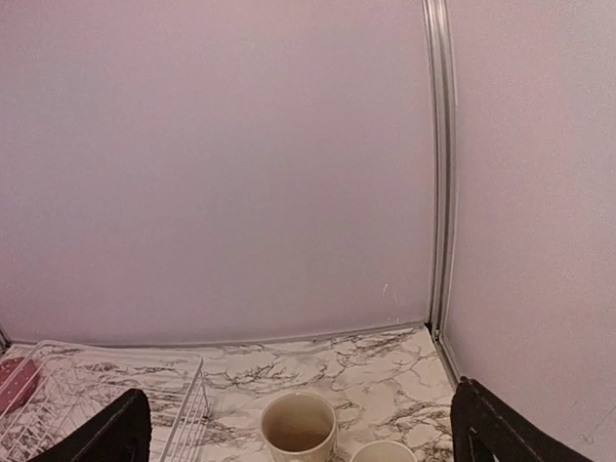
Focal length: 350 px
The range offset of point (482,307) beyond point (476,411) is 42.8 cm.
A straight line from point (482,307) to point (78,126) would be 77.6 cm long.
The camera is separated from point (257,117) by 55.7 cm.
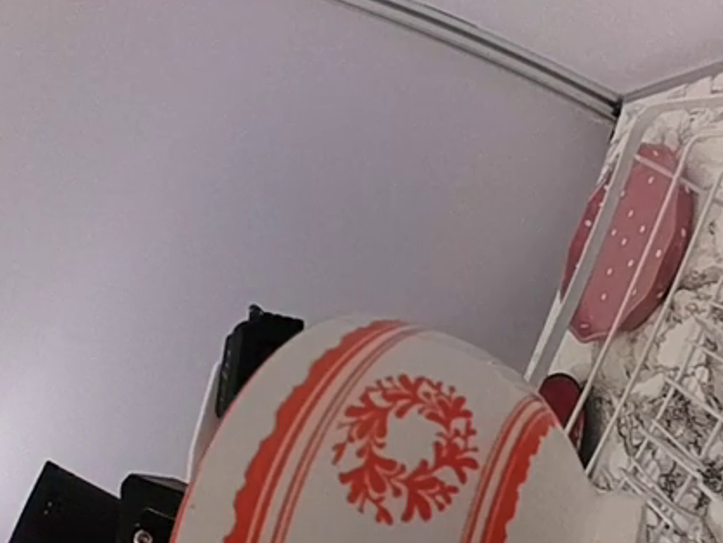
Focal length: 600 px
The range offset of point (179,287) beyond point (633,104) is 9.6 cm.
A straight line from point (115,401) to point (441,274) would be 44.8 cm long.
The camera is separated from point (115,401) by 71.8 cm.
